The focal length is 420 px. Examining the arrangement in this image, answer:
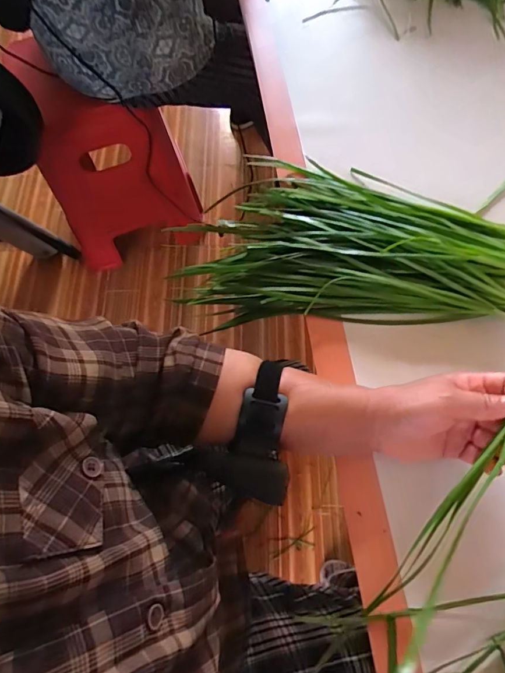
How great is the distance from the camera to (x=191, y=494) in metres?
0.446

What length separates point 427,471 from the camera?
350 mm

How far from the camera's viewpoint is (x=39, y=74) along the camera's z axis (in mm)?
888

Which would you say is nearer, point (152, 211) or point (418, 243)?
point (418, 243)

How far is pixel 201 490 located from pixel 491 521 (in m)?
0.286

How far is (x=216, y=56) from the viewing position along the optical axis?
82.4 cm

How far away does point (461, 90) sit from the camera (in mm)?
533

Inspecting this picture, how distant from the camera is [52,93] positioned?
90.1 cm

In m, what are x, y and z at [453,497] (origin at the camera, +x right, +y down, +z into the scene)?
(0.146, 0.117, 0.301)

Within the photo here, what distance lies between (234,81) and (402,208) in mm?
603

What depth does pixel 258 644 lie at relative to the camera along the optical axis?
1.487 ft

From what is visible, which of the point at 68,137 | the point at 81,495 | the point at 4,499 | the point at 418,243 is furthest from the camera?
the point at 68,137

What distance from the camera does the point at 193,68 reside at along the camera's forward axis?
81.6 centimetres

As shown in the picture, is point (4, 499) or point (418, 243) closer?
point (4, 499)

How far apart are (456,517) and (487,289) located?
8.17 inches

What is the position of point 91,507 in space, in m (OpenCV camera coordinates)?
(-0.093, 0.099, 0.245)

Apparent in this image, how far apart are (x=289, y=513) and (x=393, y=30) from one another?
92.3cm

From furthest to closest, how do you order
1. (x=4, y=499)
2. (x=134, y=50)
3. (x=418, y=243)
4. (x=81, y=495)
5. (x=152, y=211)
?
(x=152, y=211) → (x=134, y=50) → (x=418, y=243) → (x=81, y=495) → (x=4, y=499)

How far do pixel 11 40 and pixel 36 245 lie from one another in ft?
1.600

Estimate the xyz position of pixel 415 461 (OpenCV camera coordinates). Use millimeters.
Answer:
(138, 107, 354)

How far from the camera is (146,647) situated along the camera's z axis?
229 mm

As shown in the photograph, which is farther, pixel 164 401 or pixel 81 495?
pixel 164 401

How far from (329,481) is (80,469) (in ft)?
2.820
